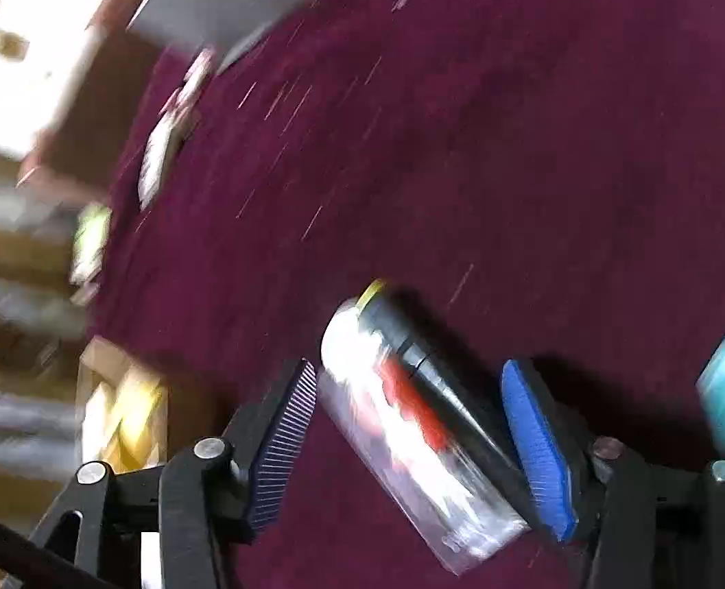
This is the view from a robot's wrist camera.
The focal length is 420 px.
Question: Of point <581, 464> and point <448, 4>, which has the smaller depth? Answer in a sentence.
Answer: The nearer one is point <581, 464>.

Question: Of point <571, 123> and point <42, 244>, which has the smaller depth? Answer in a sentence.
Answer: The nearer one is point <571, 123>.

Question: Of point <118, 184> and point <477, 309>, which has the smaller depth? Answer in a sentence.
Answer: The nearer one is point <477, 309>.

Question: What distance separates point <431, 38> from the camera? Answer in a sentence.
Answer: I'd estimate 16.4 cm.

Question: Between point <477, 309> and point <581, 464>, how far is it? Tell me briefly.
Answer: About 6.7 cm apart.

